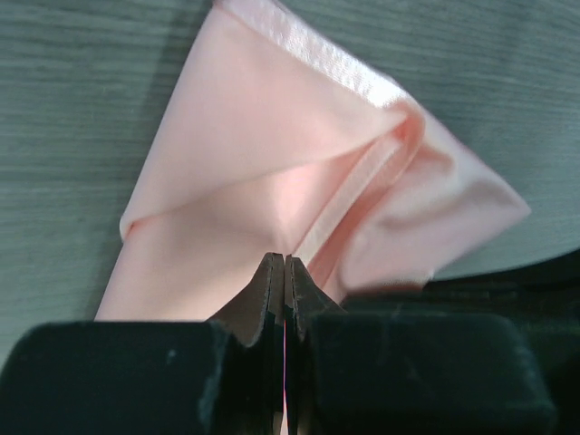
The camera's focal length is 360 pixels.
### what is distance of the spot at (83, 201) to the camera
About 12.0 cm

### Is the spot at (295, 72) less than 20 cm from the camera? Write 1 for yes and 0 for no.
1

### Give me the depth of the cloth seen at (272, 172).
About 14.0 cm

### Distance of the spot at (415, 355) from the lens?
About 3.2 cm

